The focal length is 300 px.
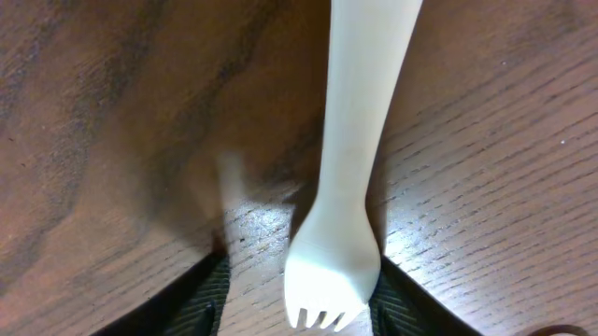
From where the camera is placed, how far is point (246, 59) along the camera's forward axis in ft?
0.223

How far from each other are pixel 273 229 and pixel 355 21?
59 mm

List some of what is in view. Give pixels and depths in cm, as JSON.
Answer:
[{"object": "loose fork", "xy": [354, 168], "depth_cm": 7.5}]

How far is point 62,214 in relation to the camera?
8.9cm

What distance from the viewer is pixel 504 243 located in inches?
3.59

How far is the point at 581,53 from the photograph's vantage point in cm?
6.6

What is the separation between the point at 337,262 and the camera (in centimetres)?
8.4

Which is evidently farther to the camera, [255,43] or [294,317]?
[294,317]

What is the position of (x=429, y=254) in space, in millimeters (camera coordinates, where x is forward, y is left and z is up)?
(94, -41, -27)

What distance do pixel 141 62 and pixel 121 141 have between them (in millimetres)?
22

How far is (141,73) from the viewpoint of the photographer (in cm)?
7.0

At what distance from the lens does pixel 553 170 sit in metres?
0.079

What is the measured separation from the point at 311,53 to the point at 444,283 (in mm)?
85

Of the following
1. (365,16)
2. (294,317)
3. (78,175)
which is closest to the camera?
(365,16)

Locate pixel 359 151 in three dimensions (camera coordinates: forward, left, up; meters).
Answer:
(0.073, -0.015, 0.004)

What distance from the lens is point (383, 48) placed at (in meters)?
0.062

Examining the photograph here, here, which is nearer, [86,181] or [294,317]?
[86,181]
